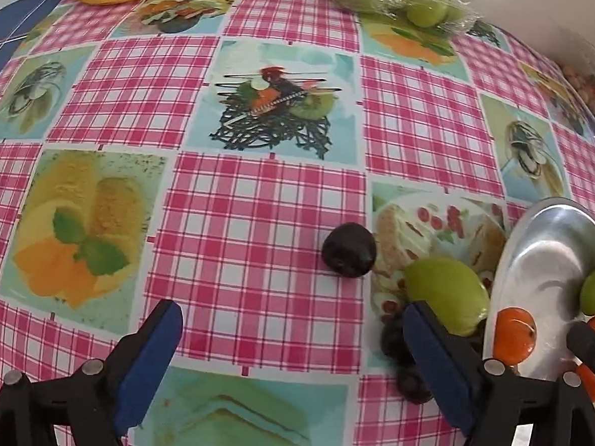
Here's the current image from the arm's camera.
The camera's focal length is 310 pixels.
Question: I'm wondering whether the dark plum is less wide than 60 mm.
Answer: yes

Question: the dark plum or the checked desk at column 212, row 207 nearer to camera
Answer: The dark plum is closest.

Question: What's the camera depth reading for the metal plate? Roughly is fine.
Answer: Close to 188 mm.

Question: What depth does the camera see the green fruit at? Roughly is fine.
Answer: 139 mm, roughly.

